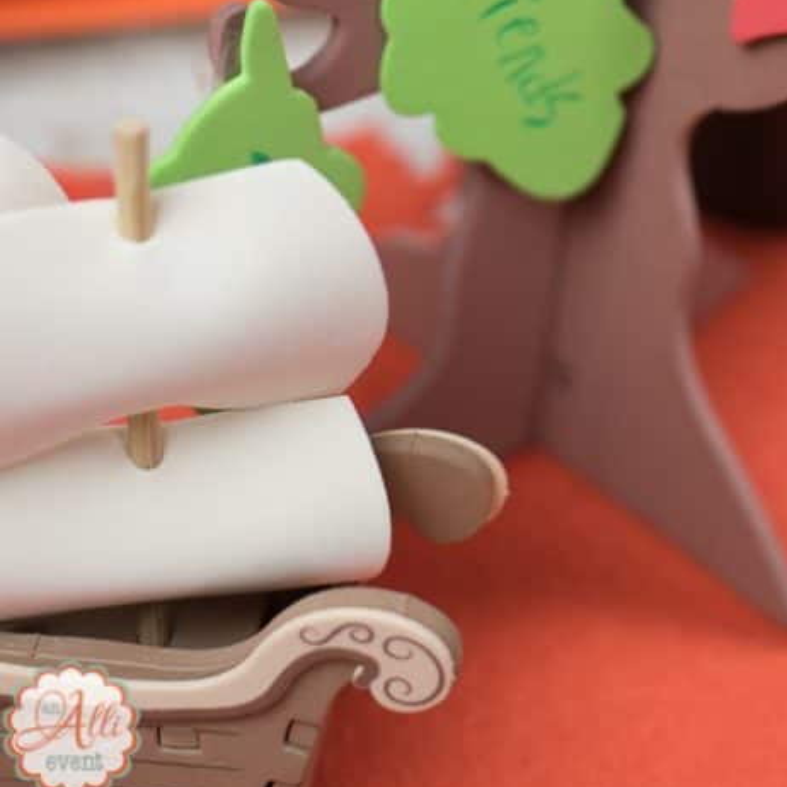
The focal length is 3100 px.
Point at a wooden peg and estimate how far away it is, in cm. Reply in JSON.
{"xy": [143, 421], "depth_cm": 47.8}
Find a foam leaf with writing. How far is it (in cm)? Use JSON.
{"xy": [511, 26], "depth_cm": 54.1}
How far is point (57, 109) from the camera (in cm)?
71.5
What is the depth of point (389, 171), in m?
0.695
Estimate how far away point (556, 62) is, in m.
0.549
